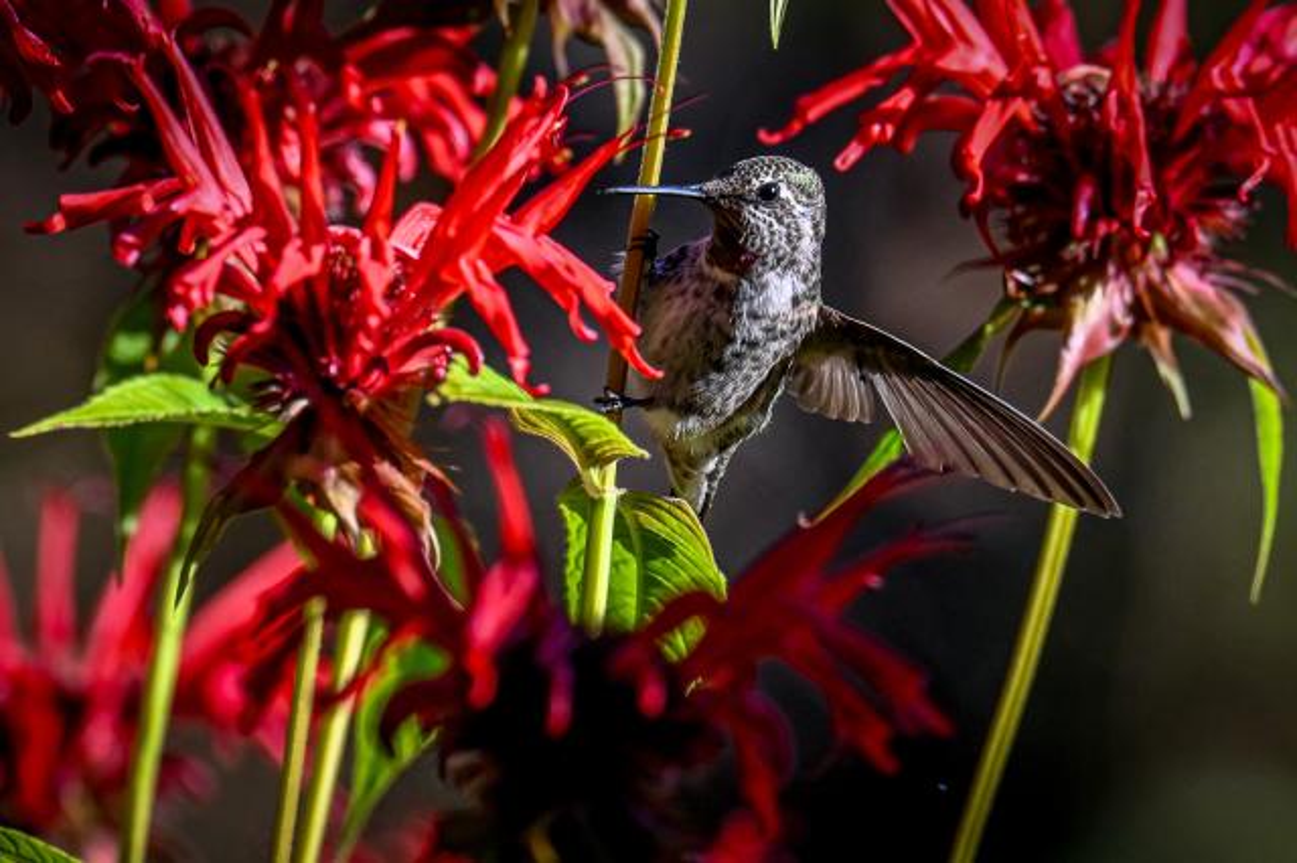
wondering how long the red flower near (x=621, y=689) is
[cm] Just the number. 7.4
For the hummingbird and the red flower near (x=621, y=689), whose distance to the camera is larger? hummingbird
